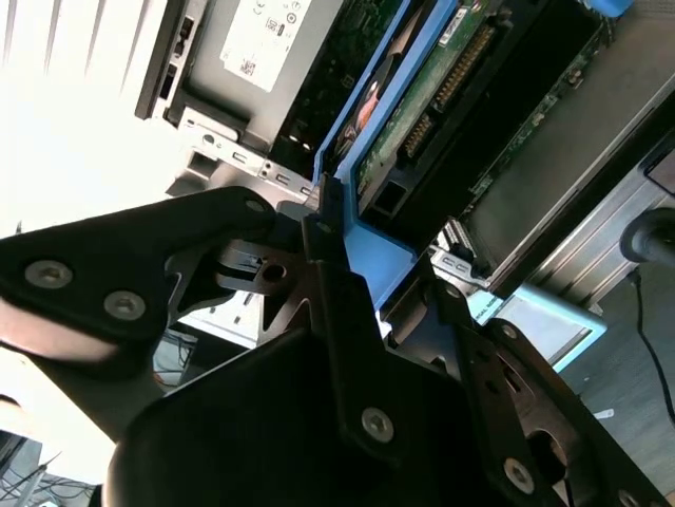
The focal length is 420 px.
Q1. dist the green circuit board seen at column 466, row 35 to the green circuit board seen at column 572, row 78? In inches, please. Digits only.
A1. 15.8

